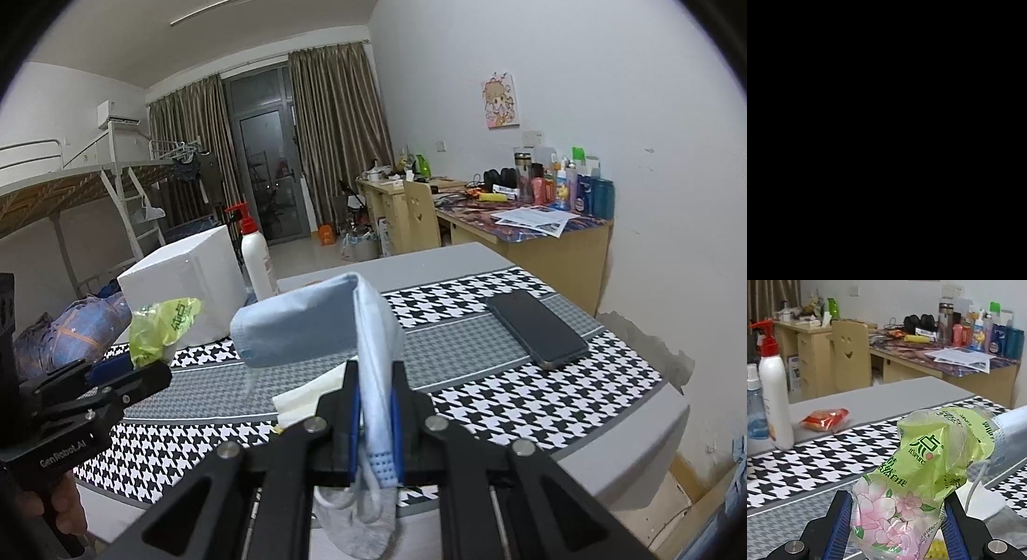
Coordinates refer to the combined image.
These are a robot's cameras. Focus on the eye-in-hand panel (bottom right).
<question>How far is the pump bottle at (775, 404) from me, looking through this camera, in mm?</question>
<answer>358 mm</answer>
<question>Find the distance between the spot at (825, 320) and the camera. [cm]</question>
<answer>185.8 cm</answer>
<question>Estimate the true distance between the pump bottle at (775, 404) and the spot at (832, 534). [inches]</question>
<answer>12.4 in</answer>
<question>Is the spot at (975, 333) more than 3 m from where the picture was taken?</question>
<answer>No</answer>
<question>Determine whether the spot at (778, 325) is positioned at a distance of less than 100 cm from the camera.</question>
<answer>No</answer>
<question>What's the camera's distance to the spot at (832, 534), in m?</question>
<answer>0.085 m</answer>
